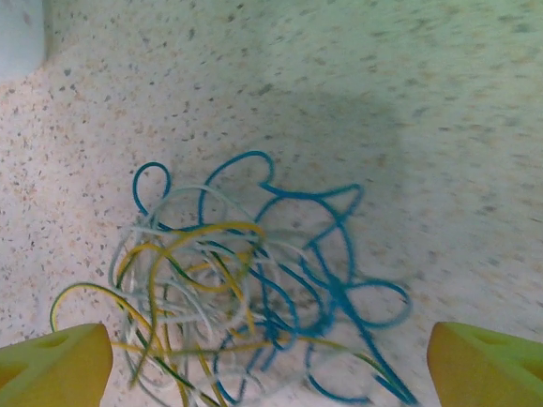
Between the surface at (515, 308) and the surface at (143, 268), what's the distance? Roughly 15.8 cm
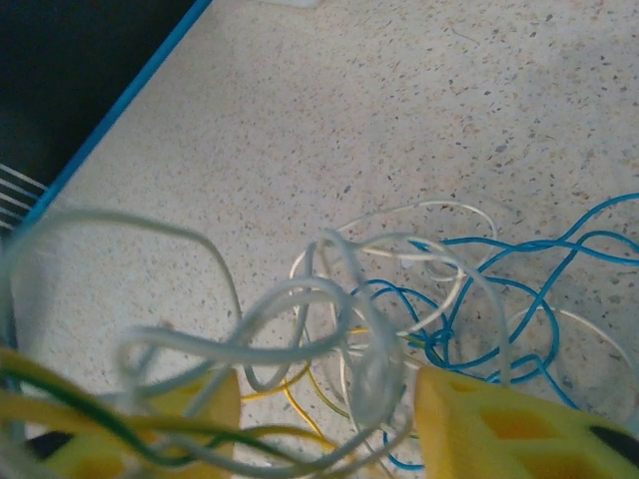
Between the surface at (42, 299) and the surface at (141, 125), what's the distance? Roughly 21.3 cm
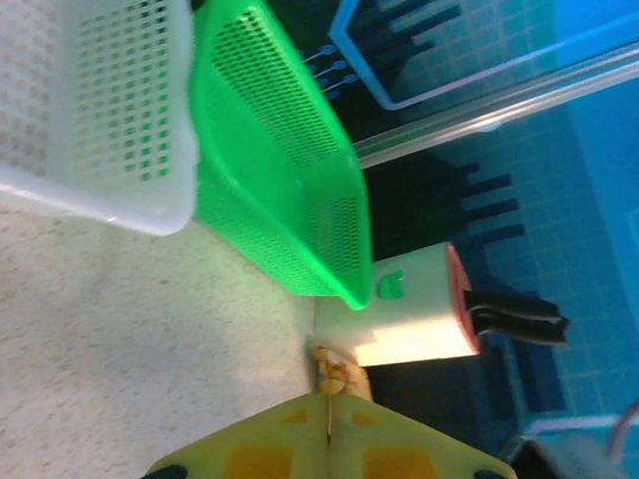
Between the surface at (231, 163) and the surface at (99, 102), what's the distance? Roughly 20.3 cm
